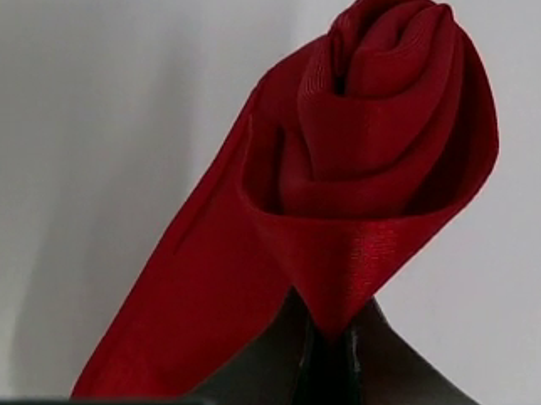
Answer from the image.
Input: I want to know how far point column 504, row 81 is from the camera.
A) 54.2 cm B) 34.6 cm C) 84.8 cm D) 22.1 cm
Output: B
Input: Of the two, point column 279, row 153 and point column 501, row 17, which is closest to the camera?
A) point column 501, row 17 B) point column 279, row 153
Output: B
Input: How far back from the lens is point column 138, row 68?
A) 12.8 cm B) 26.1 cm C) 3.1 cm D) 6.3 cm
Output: B
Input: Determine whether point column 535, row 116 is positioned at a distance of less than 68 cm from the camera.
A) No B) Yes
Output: B
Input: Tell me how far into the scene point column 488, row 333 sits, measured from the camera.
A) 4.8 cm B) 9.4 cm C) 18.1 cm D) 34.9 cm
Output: D
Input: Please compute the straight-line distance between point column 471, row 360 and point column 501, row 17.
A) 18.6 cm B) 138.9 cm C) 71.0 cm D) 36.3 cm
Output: A
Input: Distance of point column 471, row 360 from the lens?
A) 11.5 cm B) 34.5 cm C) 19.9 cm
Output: B
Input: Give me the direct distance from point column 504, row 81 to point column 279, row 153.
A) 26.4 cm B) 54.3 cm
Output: A
